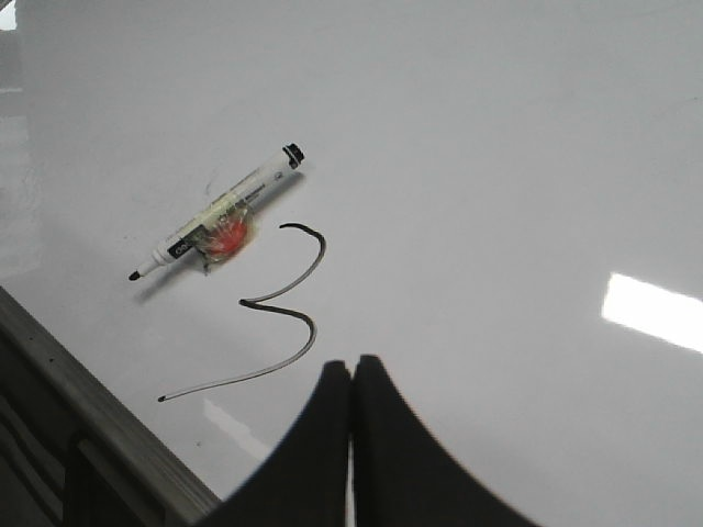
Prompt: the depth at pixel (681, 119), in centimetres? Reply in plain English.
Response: Looking through the camera, pixel (681, 119) is about 30.0 centimetres away.

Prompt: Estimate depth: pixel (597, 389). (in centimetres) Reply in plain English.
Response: Pixel (597, 389) sits 24.2 centimetres from the camera.

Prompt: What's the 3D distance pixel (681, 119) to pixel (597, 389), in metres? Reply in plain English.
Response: The Euclidean distance from pixel (681, 119) to pixel (597, 389) measures 0.163 metres.

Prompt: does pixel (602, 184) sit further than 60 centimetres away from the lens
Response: no

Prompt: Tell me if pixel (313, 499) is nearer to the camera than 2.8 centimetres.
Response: no

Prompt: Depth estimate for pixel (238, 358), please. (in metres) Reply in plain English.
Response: Pixel (238, 358) appears at a camera distance of 0.315 metres.

